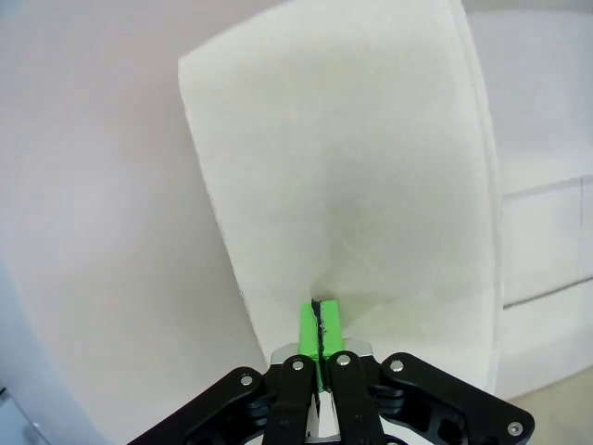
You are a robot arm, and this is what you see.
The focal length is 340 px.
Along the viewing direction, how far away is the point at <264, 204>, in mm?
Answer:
Approx. 153 millimeters.
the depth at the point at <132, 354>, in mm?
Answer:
Approx. 299 millimeters.
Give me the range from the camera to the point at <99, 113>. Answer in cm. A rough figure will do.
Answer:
Approx. 22 centimeters.
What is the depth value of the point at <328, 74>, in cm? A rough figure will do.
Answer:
Approx. 13 centimeters.
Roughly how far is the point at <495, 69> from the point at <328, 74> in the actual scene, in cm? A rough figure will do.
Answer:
Approx. 13 centimeters.
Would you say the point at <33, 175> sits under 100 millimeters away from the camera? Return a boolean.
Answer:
False
